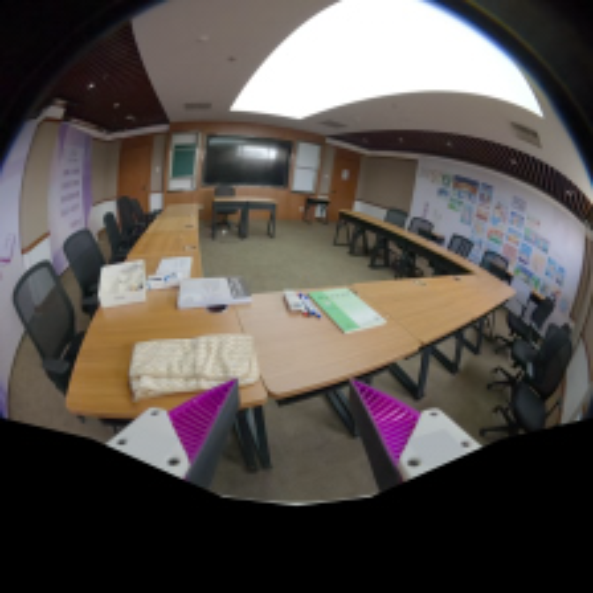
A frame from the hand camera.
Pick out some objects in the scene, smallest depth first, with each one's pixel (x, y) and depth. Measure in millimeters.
- beige patterned cloth: [202, 364], 536 mm
- white box: [120, 284], 727 mm
- white thick book: [194, 292], 840 mm
- green book: [348, 311], 905 mm
- black office chair: [120, 247], 1732 mm
- black office chair: [131, 228], 2160 mm
- black office chair: [144, 218], 2599 mm
- black office chair: [406, 268], 3509 mm
- wooden door: [136, 152], 3755 mm
- black office chair: [226, 210], 4360 mm
- black office chair: [395, 218], 4657 mm
- black television screen: [228, 160], 4917 mm
- whiteboard: [303, 178], 6039 mm
- wooden door: [345, 176], 6618 mm

